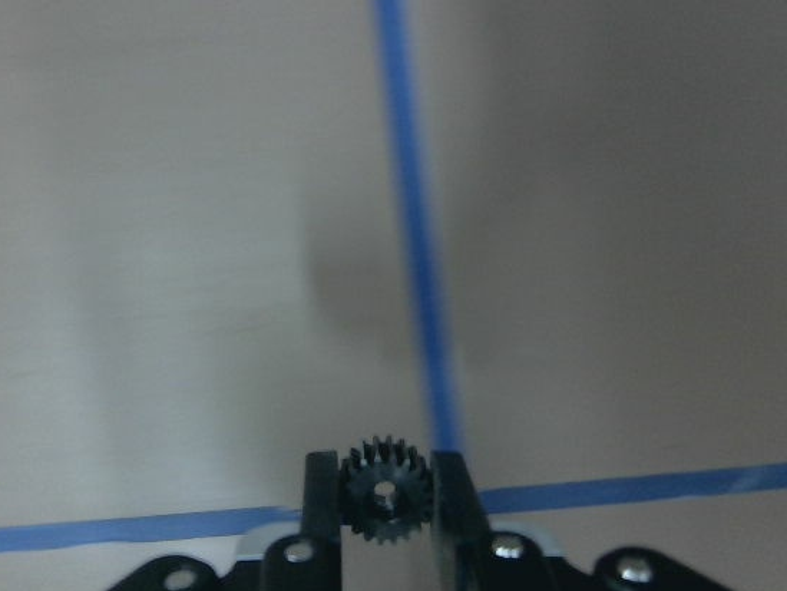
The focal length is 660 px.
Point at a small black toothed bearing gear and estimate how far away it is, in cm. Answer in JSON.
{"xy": [387, 488], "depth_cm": 15.5}
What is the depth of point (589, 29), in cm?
19.3
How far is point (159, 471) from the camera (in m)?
0.218
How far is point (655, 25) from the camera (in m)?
0.192
